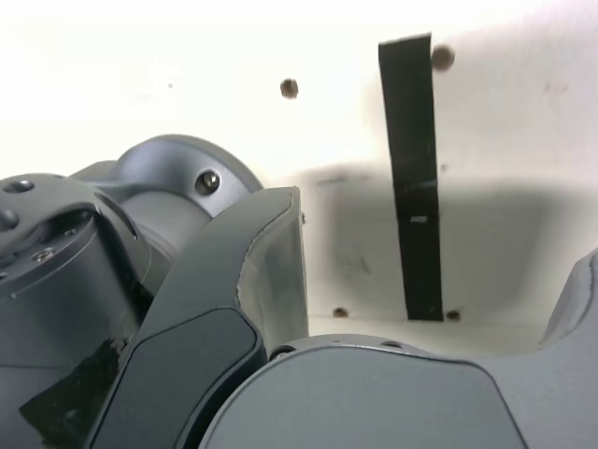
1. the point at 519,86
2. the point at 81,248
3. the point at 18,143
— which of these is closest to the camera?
the point at 81,248

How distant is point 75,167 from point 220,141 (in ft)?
0.348

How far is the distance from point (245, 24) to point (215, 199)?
81mm

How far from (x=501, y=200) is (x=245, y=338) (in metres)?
0.143

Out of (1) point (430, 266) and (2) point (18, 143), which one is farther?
(2) point (18, 143)

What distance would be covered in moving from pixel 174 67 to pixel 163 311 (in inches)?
5.45

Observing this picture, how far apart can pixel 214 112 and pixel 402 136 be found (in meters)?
0.091

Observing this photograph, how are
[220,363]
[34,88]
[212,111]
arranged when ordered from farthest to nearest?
[34,88] > [212,111] > [220,363]

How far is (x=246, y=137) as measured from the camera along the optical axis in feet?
0.598

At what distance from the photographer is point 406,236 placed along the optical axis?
0.611 ft

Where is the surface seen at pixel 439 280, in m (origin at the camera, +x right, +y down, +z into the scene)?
(0.077, 0.029, 0.194)

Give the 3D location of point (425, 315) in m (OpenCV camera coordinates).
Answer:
(0.075, 0.052, 0.209)

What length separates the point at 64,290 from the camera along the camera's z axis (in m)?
0.108

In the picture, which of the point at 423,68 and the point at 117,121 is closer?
the point at 423,68

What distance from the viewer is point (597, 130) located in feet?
0.458

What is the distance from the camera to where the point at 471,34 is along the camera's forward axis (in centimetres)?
13.5

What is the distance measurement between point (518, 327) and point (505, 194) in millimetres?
82

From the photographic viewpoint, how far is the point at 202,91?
17.6 centimetres

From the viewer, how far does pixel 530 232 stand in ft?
0.548

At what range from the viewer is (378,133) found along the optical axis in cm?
16.3

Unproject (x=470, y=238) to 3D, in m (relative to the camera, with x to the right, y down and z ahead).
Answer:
(0.085, 0.006, 0.177)

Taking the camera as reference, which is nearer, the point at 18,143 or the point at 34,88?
the point at 34,88

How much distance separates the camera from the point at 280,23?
0.494 feet
